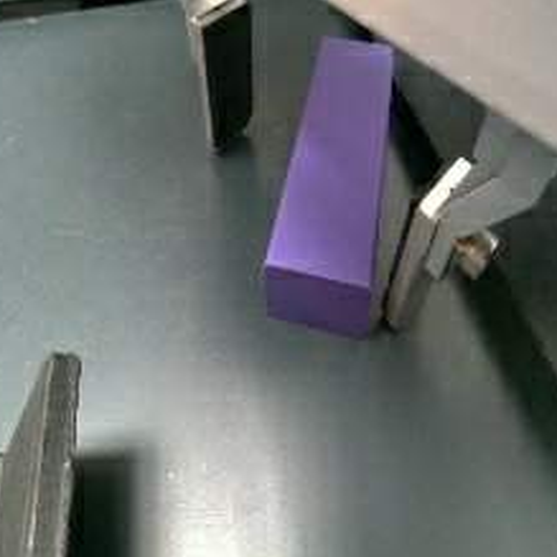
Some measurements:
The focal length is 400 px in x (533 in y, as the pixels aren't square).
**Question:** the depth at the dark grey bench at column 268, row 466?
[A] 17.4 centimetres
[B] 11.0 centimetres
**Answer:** [B]

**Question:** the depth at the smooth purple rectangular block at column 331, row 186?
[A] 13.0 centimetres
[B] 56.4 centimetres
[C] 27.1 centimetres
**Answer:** [A]

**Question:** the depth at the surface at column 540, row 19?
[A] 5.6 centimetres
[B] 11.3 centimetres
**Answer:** [A]

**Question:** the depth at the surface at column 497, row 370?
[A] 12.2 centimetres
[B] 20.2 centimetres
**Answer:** [A]

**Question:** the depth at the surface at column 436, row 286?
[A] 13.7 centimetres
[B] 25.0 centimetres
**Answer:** [A]

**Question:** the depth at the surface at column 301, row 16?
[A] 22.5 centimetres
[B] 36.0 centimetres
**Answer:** [A]

